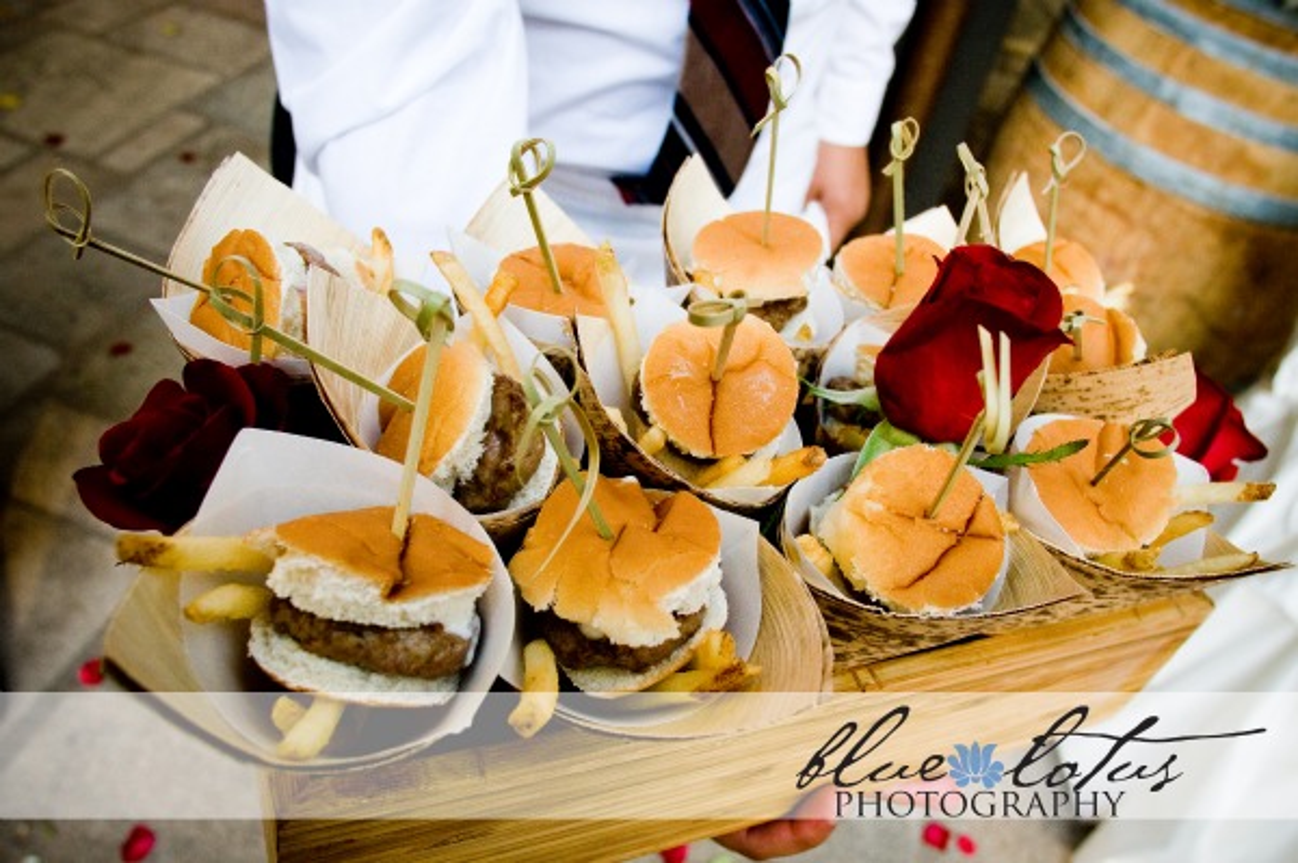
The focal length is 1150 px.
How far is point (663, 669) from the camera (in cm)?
36.7
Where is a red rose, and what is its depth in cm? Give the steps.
Pixel: (180, 444)
Edges: (91, 513), (275, 368)
Size in pixels = √((275 − 91)² + (513 − 368)²) = 234 px
Real size ≈ 7.2 cm
Depth = focal length × real size ÷ size in pixels = 1150 × 7.2 ÷ 234 = 35.4 cm
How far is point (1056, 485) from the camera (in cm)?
44.5
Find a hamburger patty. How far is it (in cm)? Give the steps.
Pixel: (373, 643)
Edges: (271, 623), (464, 662)
Size in pixels = √((464 − 271)² + (662 − 623)²) = 197 px
Real size ≈ 5.6 cm
Depth = focal length × real size ÷ size in pixels = 1150 × 5.6 ÷ 197 = 32.7 cm
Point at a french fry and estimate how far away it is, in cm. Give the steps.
Pixel: (191, 552)
Edges: (117, 546), (273, 561)
Size in pixels = √((273 − 117)² + (561 − 546)²) = 157 px
Real size ≈ 4.2 cm
Depth = focal length × real size ÷ size in pixels = 1150 × 4.2 ÷ 157 = 30.8 cm
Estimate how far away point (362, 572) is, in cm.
31.9
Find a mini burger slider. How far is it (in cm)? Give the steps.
Pixel: (371, 606)
Edges: (254, 619), (477, 604)
Size in pixels = √((477 − 254)² + (619 − 604)²) = 224 px
Real size ≈ 6.4 cm
Depth = focal length × real size ÷ size in pixels = 1150 × 6.4 ÷ 224 = 32.9 cm
